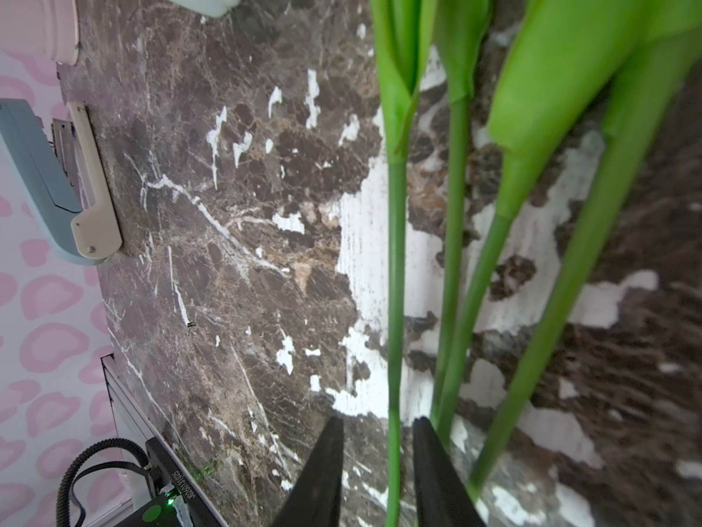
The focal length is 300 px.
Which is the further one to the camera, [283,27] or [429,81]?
[283,27]

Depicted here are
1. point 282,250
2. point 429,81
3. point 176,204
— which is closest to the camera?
point 429,81

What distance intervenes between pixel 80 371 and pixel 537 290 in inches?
26.35

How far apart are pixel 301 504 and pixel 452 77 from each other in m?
0.10

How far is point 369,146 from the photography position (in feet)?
0.35

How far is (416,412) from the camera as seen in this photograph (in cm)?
11.2

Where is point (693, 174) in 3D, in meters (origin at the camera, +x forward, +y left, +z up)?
(0.054, -0.070, 0.017)

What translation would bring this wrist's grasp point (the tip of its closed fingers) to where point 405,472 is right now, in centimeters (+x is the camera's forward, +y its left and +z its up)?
(2.7, -1.4, -3.1)

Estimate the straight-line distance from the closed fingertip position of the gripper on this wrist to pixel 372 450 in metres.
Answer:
0.05

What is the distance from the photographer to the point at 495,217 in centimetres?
7.5

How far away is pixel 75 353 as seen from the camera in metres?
0.50

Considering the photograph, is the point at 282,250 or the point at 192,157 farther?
the point at 192,157

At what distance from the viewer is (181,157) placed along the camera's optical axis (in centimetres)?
20.5

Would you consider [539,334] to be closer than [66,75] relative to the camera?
Yes

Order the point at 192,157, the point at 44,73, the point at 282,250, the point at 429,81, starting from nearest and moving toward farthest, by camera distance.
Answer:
the point at 429,81 → the point at 282,250 → the point at 192,157 → the point at 44,73

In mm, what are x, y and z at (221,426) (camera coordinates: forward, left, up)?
(245, 103, -122)

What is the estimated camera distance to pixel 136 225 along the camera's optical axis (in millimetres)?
289

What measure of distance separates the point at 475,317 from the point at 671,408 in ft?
0.15

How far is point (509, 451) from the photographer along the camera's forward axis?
9.0 cm

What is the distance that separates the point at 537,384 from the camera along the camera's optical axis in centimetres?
8.1

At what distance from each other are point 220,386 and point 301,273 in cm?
14.0

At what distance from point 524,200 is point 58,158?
0.41 metres

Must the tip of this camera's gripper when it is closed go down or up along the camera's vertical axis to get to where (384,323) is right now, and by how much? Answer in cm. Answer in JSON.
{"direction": "up", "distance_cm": 2.9}

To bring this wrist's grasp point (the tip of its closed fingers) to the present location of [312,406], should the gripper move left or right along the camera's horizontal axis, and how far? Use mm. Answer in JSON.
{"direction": "left", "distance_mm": 28}

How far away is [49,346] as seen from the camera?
1.574 feet

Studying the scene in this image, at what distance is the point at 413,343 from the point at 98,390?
64.3cm

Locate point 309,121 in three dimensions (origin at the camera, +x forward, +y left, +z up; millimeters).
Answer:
(123, 16, 54)
